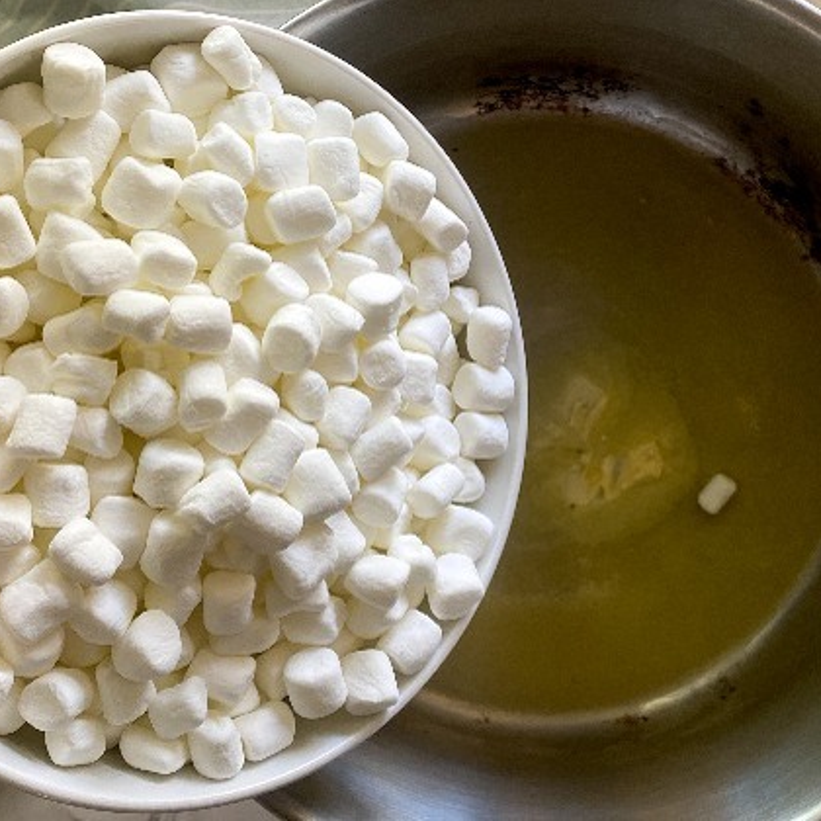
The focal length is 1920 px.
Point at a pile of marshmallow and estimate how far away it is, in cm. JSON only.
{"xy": [172, 409], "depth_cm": 44.5}
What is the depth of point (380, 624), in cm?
48.4
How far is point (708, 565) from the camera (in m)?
0.610
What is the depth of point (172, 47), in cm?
47.0
